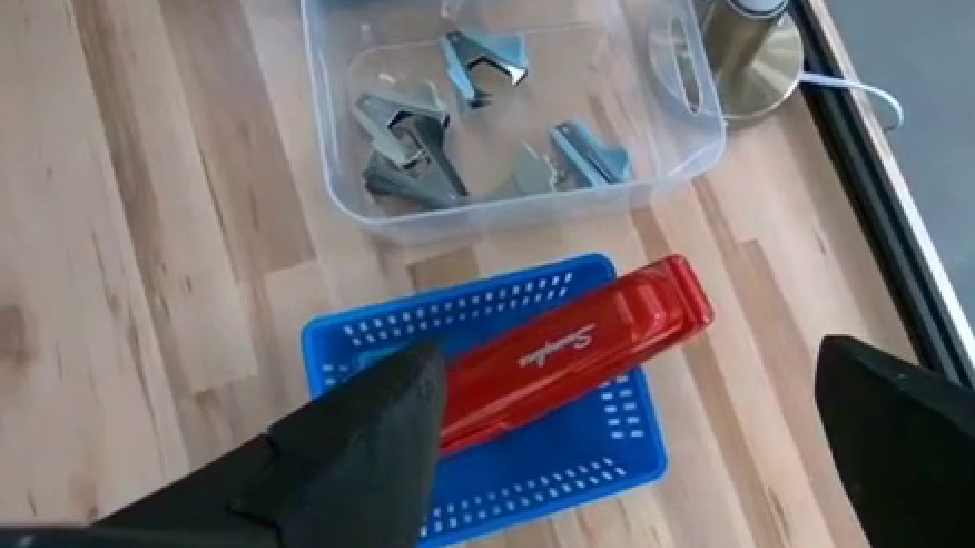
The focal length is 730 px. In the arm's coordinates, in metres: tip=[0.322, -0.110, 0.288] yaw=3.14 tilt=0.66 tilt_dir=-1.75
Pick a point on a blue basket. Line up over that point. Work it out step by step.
Blue basket: at (519, 475)
Where the gripper would land: (532, 421)
Error right in the picture ≈ -0.002 m
Error up in the picture ≈ -0.025 m
Picture right, in the arm's axes = (cos(yaw), sin(yaw)) = (cos(3.14), sin(3.14)) = (-1.000, 0.002)
Picture up, in the arm's axes = (-sin(yaw), cos(yaw)) = (-0.002, -1.000)
Move = error right * picture right + error up * picture up = -0.002 * (-1.000, 0.002) + (-0.025) * (-0.002, -1.000) = (0.002, 0.025) m
Goal = tip + move = (0.322, -0.110) + (0.002, 0.025) = (0.324, -0.085) m
Distance to move = sqrt(0.002^2 + 0.025^2) = 0.025 m
Lined up already (within 0.02 m)? 0.025 >= 0.02, so no
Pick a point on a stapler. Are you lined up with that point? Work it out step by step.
Stapler: at (573, 357)
Where the gripper would land: (532, 421)
Error right in the picture ≈ 0.014 m
Error up in the picture ≈ 0.025 m
Picture right, in the arm's axes = (cos(yaw), sin(yaw)) = (cos(3.14), sin(3.14)) = (-1.000, 0.002)
Picture up, in the arm's axes = (-sin(yaw), cos(yaw)) = (-0.002, -1.000)
Move = error right * picture right + error up * picture up = 0.014 * (-1.000, 0.002) + 0.025 * (-0.002, -1.000) = (-0.014, -0.025) m
Goal = tip + move = (0.322, -0.110) + (-0.014, -0.025) = (0.308, -0.135) m
Distance to move = sqrt((-0.014)^2 + (-0.025)^2) = 0.029 m
Lined up (within 0.02 m)? 0.029 >= 0.02, so no
